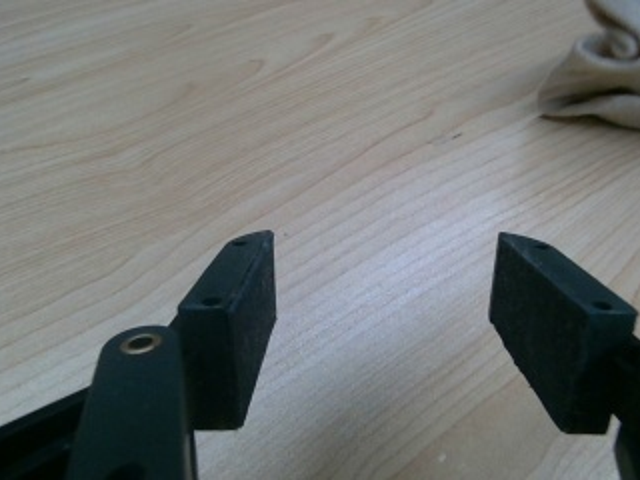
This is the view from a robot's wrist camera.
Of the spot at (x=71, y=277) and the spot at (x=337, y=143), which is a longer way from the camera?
That would be the spot at (x=337, y=143).
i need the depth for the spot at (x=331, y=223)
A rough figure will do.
The depth is 7 inches.
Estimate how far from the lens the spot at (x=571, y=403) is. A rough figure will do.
It's 3 inches away.
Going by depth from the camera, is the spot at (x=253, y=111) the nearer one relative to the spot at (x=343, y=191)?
No.
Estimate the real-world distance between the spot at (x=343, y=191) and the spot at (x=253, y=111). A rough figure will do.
They're about 3 inches apart.
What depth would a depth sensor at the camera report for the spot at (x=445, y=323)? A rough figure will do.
Depth: 6 inches.
